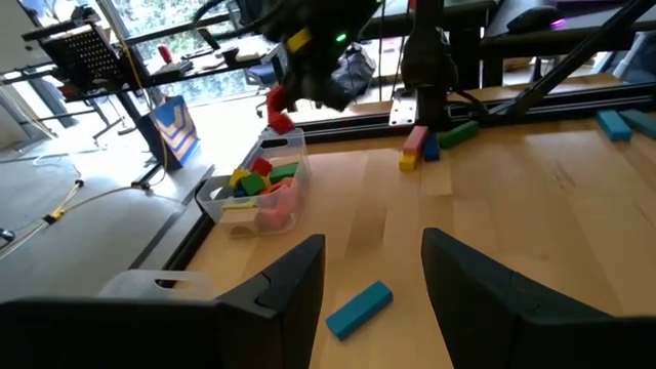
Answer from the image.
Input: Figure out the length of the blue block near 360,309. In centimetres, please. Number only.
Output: 7.7
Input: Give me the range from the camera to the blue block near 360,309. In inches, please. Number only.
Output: 14.0
